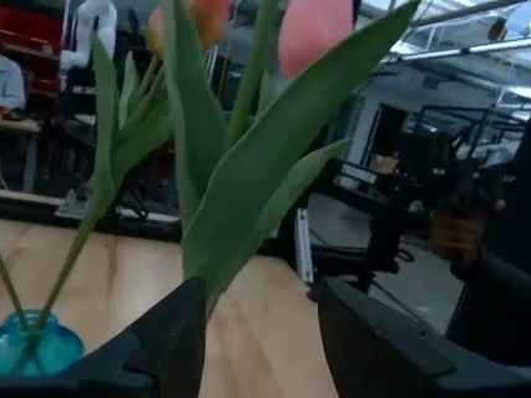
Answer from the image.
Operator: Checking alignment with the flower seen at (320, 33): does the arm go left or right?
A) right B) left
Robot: A) right
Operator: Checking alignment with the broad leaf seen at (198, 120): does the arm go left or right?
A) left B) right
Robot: A) left
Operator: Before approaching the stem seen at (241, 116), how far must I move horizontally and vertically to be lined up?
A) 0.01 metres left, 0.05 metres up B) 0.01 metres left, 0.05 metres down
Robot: A) 0.01 metres left, 0.05 metres up
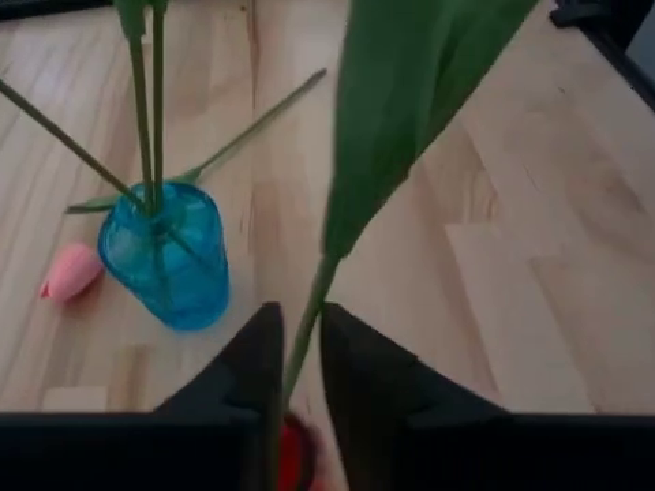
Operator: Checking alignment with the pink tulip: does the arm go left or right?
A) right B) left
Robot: B) left
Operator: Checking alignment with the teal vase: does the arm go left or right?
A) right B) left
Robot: B) left
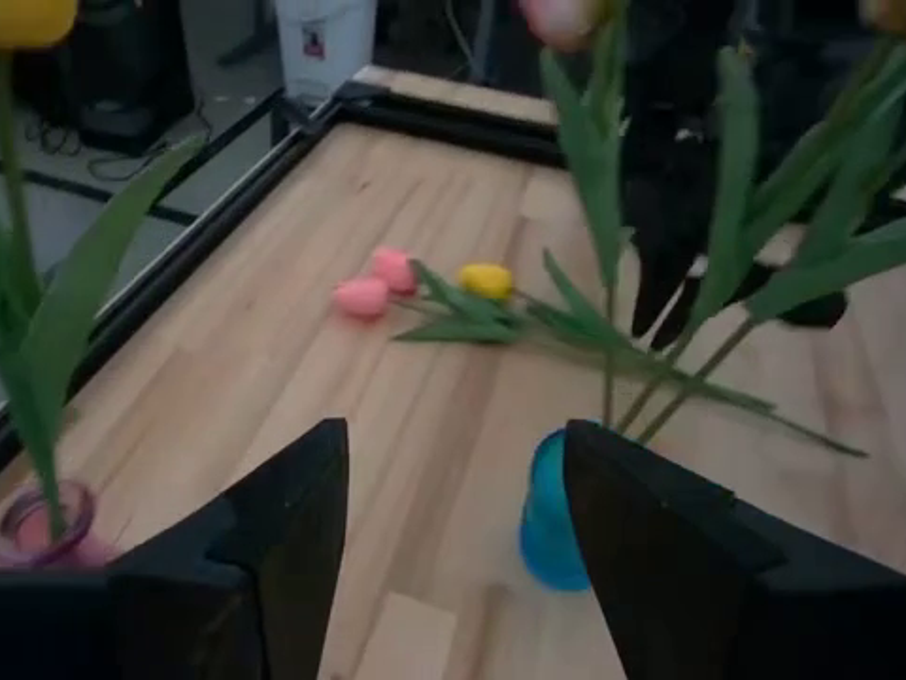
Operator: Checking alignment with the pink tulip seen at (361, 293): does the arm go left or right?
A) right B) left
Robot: B) left
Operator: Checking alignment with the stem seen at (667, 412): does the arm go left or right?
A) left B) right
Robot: B) right
